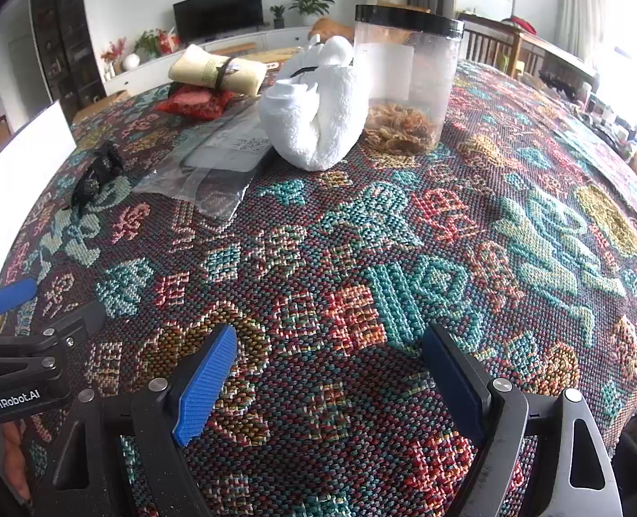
Estimate the distance from the camera to the surface at [459, 352].
Answer:
roughly 8.5 cm
Depth reading at the surface at [159, 156]?
Answer:
roughly 23.6 cm
Tell me which of the surface at [250, 268] and the surface at [509, 391] is more distant from the lens.
Answer:
the surface at [250, 268]
What's the range from the camera to the surface at [245, 344]?
Answer:
roughly 11.9 cm
